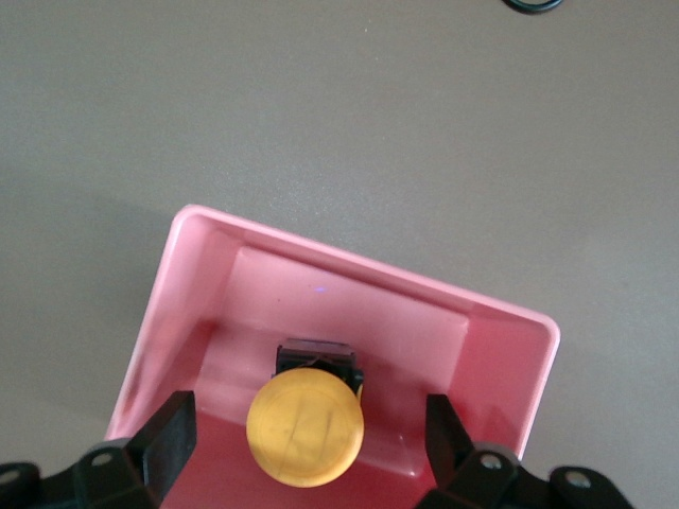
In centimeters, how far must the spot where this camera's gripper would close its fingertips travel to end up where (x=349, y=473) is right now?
6.4

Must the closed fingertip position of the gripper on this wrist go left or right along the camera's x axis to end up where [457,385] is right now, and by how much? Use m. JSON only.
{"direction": "right", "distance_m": 0.069}

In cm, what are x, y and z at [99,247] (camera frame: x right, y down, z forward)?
(-12.7, -0.4, 21.3)

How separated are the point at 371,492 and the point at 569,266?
0.154 meters

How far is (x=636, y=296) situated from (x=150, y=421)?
0.787 feet

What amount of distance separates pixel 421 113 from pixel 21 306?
23.3 cm

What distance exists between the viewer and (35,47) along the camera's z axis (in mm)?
214

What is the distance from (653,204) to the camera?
0.221 meters

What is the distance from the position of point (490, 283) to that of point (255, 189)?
13.4cm

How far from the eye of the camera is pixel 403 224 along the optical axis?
21.7 centimetres

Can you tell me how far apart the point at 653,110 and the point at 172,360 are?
275mm

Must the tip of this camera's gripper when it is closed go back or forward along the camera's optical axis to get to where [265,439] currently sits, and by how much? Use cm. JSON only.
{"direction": "back", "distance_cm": 3.3}

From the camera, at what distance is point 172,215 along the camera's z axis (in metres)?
0.214

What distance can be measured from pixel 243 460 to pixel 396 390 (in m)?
0.082

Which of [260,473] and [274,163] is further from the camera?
[274,163]

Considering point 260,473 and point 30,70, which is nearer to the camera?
point 260,473

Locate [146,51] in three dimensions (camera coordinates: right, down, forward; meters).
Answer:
(-0.103, -0.108, 0.215)

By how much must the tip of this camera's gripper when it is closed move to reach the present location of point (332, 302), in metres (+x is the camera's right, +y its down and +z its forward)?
(0.006, -0.035, 0.051)

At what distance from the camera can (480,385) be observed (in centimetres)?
18.7

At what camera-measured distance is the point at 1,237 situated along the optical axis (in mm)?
212

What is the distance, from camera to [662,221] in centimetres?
22.1

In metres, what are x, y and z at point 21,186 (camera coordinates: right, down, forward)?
(-0.167, -0.037, 0.212)

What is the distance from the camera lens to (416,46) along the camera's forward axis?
0.219 m

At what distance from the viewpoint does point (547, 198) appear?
0.220 meters

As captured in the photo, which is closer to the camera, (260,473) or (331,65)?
(260,473)
